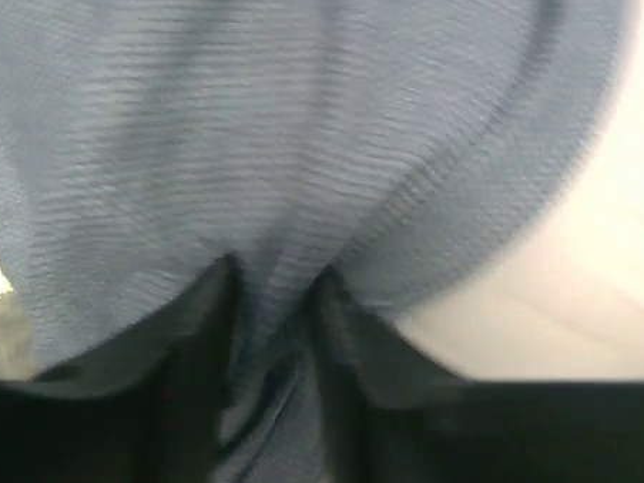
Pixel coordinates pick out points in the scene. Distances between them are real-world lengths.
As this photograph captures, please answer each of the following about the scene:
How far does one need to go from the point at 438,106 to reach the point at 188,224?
6.9 cm

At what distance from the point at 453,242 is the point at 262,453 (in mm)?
74

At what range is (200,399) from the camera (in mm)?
91

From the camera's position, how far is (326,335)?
0.102 metres

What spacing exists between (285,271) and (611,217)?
0.091m

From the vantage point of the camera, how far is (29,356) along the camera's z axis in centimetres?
25.6

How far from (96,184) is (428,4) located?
99mm

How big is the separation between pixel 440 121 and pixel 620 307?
7.3 centimetres

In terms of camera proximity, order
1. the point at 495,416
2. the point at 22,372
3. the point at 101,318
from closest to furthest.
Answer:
the point at 495,416 < the point at 101,318 < the point at 22,372

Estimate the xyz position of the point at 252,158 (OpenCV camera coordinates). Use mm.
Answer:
(-17, -20, 135)

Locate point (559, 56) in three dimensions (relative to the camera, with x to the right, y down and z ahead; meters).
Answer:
(0.064, -0.050, 0.149)

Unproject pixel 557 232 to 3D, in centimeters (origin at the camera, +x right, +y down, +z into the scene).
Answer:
(6.3, -0.2, 15.3)

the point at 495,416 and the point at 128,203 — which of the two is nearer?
the point at 495,416

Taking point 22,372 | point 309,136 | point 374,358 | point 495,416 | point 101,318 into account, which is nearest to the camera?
point 495,416

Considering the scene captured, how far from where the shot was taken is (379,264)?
0.138 meters

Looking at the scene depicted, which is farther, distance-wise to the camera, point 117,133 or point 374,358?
point 117,133

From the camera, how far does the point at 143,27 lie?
14.0 cm

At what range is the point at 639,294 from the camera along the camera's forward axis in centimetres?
15.6

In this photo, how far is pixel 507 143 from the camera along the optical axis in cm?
14.1

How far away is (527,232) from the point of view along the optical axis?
15.0cm

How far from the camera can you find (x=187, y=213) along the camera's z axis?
0.468ft
